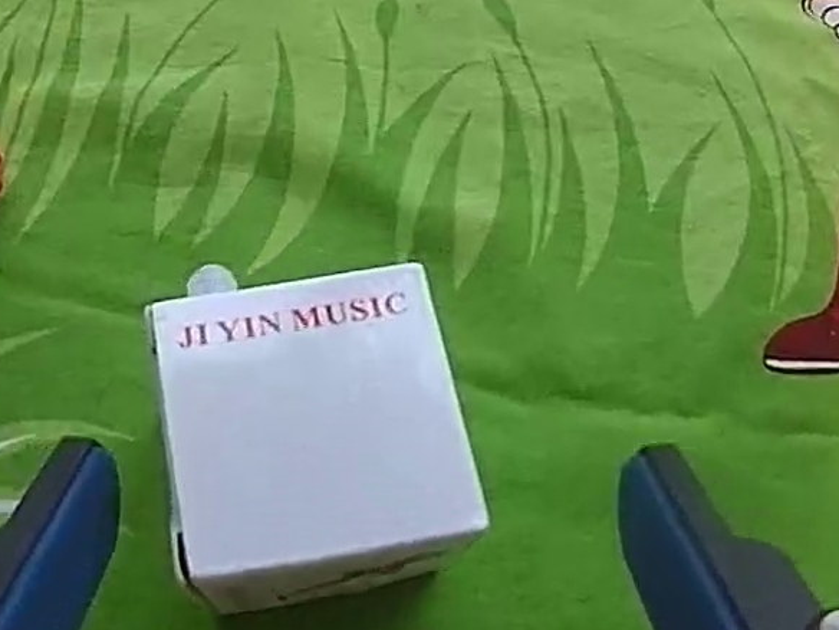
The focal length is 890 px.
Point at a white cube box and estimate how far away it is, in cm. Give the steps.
Pixel: (306, 429)
Edges: (165, 453), (458, 394)
Apparent size = √((458 − 165)² + (453 − 394)²) = 299 px
Actual size ≈ 4.0 cm
Depth = focal length × actual size ÷ apparent size = 890 × 4.0 ÷ 299 = 11.9 cm
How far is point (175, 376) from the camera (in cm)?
11.6
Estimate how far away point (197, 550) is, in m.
0.105
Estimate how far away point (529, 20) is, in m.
0.212
